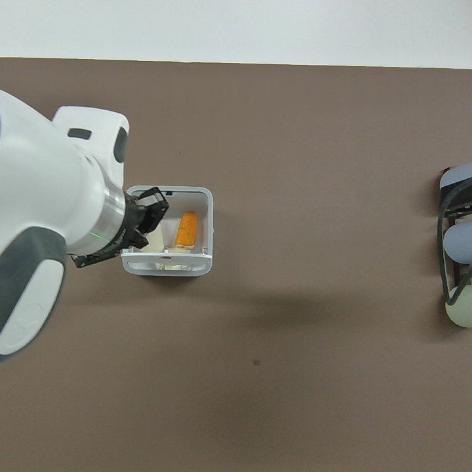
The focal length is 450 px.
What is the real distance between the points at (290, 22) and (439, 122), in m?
0.371
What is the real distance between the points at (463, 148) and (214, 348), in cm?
64.7
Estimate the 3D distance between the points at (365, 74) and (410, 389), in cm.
63.4
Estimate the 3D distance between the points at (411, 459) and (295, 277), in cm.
39.0
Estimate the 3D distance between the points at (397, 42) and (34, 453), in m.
1.089
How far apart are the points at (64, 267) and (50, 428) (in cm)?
62.0
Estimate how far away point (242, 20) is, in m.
0.954
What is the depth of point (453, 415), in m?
0.844
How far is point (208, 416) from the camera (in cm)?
83.5
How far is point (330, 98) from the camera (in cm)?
92.8
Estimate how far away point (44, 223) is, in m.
0.303
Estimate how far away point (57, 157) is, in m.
0.290
